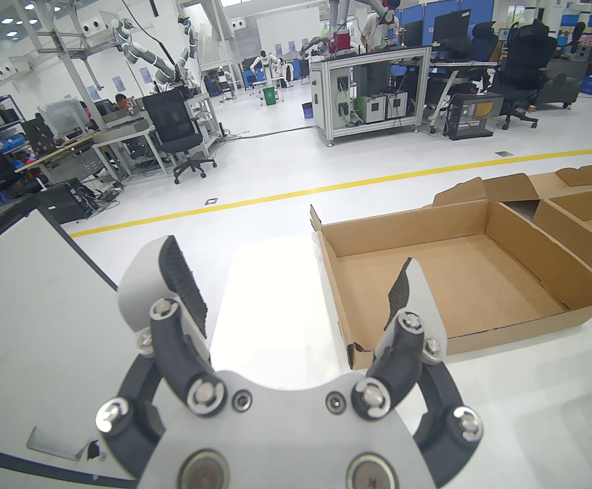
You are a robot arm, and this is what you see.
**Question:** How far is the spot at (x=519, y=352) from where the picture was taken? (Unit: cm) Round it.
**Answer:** 24 centimeters

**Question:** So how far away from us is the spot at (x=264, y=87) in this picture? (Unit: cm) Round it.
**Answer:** 640 centimeters

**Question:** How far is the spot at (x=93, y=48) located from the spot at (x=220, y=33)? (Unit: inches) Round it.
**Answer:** 141 inches

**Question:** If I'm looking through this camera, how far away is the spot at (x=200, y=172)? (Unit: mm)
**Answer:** 3048 millimeters

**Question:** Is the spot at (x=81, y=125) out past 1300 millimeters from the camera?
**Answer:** Yes

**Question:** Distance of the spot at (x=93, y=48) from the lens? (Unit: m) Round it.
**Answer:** 3.08 meters

